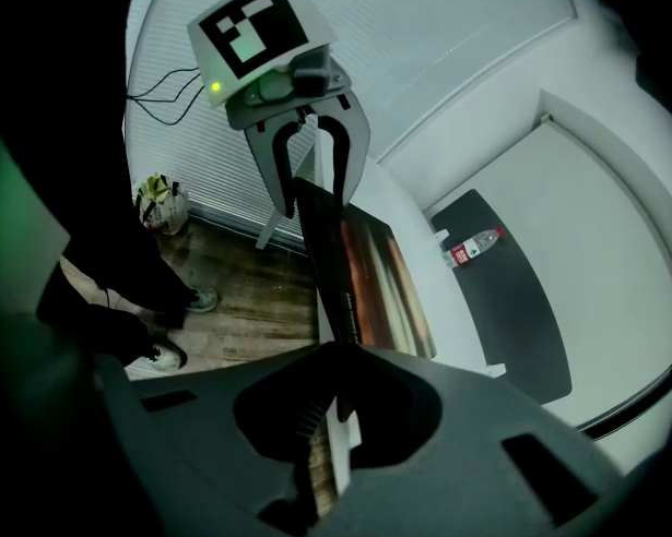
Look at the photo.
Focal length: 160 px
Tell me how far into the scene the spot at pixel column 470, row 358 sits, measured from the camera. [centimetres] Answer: The spot at pixel column 470, row 358 sits about 31.3 centimetres away.
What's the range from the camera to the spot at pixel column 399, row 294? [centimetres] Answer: Roughly 20.6 centimetres.
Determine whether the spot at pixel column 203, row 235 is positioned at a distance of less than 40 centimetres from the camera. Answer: no
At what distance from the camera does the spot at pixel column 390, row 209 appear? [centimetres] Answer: 40.8 centimetres, roughly.
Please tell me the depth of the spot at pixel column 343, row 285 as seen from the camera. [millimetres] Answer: It's 154 millimetres away.
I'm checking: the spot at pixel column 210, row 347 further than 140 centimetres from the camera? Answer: no
